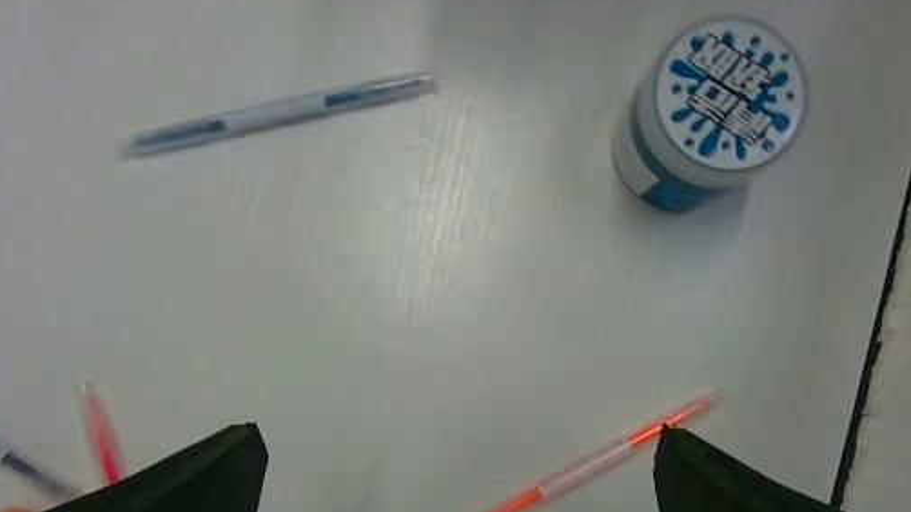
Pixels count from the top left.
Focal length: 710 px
<question>For an observer opposite the camera and looking at it, does the blue pen near (278, 111) appear to the right of the orange pen near (587, 467)?</question>
<answer>Yes</answer>
<question>From the camera's view, which side of the orange pen near (587, 467) faces away from the blue pen near (278, 111), right or left, so a sideways reach there won't hit the blue pen near (278, 111)?</question>
<answer>Right</answer>
